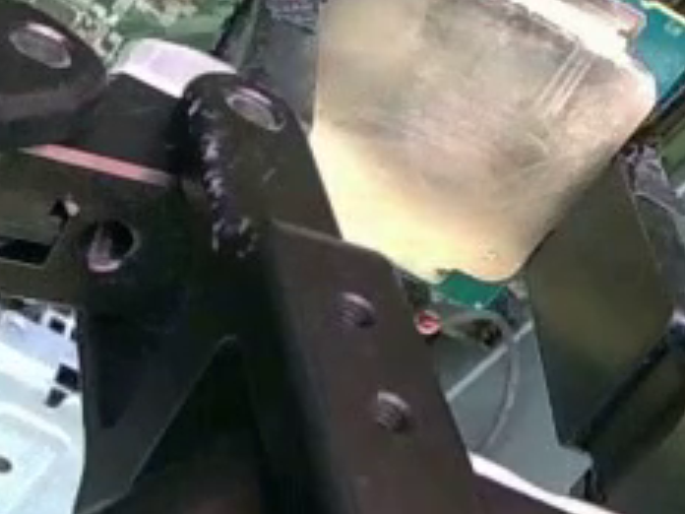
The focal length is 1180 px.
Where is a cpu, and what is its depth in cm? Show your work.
Pixel: (482, 116)
Opposite edges: (320, 10), (595, 173)
Size in the image = √((595 - 320)² + (173 - 10)²) = 320 px
Physical size ≈ 4.1 cm
Depth = focal length × physical size / size in the image = 1180 × 4.1 / 320 = 15.1 cm
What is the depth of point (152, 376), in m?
0.101
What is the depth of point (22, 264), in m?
0.102
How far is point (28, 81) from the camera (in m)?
0.098
